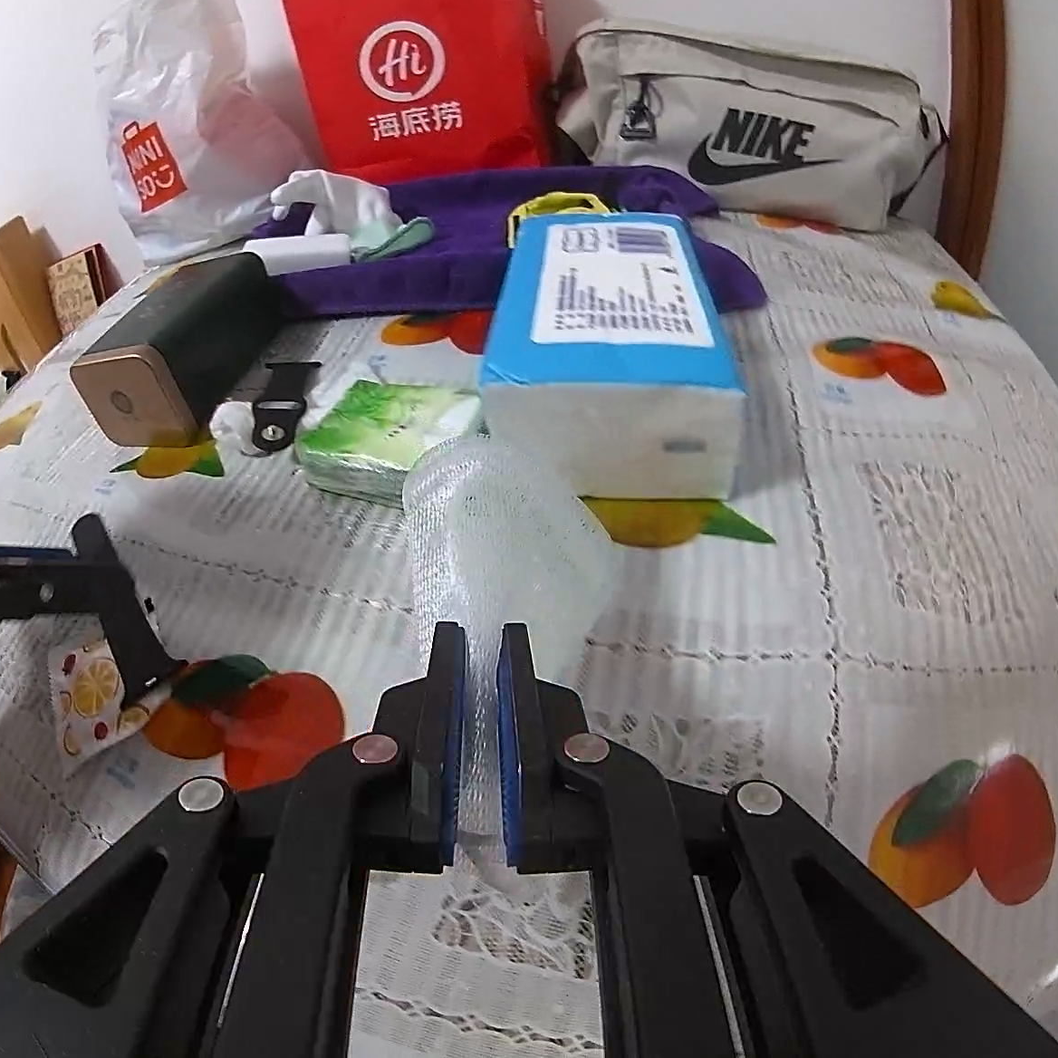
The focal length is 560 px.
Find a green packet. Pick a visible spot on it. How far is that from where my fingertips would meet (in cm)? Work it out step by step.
Where the fingertips would meet: at (485, 650), depth ≈ 12.9 cm
Green packet: at (365, 447), depth ≈ 21.4 cm
Ahead = object depth - fingertip depth = 21.4 - 12.9 = 8.5 cm
Right of the fingertips ≈ -4.6 cm
Down from the fingertips ≈ -5.6 cm
Straight-line distance = √(ahead² + right² + down²) = √(8.5² + (-4.6)² + (-5.6)²) = 11.2 cm
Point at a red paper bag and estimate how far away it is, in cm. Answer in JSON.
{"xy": [425, 45], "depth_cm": 38.5}
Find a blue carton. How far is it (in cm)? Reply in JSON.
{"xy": [611, 377], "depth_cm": 17.1}
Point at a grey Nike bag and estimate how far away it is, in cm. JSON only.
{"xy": [773, 128], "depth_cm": 34.8}
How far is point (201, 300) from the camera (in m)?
0.275
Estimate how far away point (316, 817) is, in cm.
6.1
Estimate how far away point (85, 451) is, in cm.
30.0
